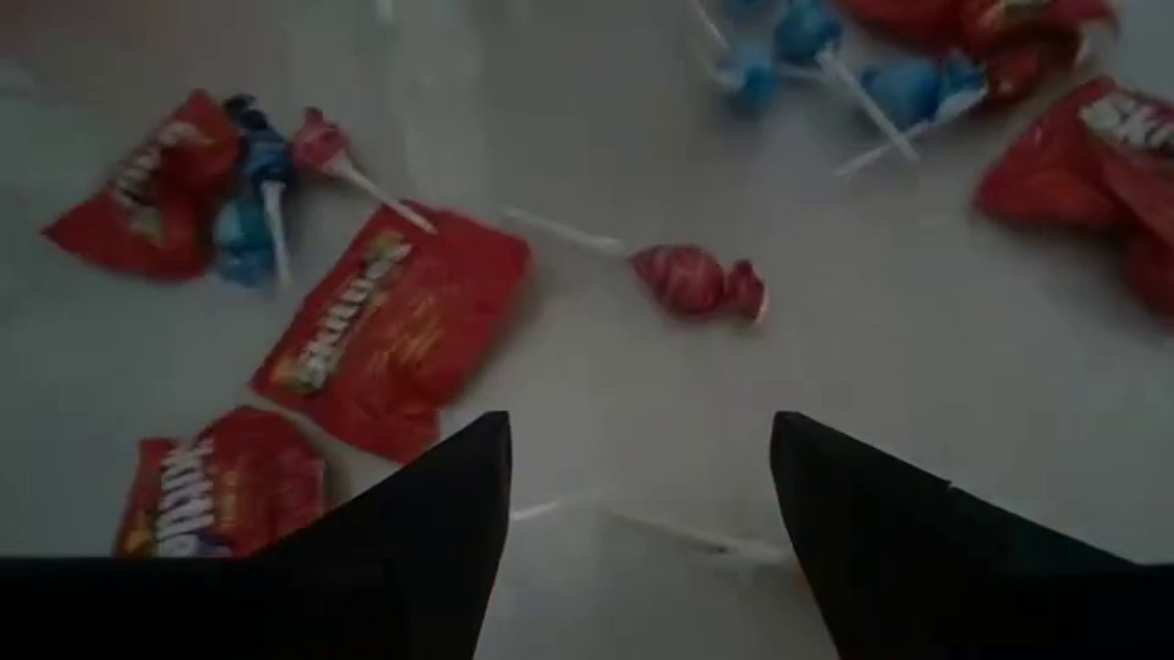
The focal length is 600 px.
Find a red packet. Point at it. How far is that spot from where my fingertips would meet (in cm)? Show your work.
Where the fingertips would meet: pixel (650, 435), depth ≈ 10.9 cm
Red packet: pixel (386, 341), depth ≈ 18.6 cm
Forward = object depth - fingertip depth = 18.6 - 10.9 = 7.7 cm
Right of the fingertips ≈ -7.5 cm
Down from the fingertips ≈ -1.6 cm
Straight-line distance = √(forward² + right² + down²) = √(7.7² + (-7.5)² + (-1.6)²) = 10.9 cm
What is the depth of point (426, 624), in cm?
6.5
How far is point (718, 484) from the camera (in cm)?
16.8
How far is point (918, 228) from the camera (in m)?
0.188
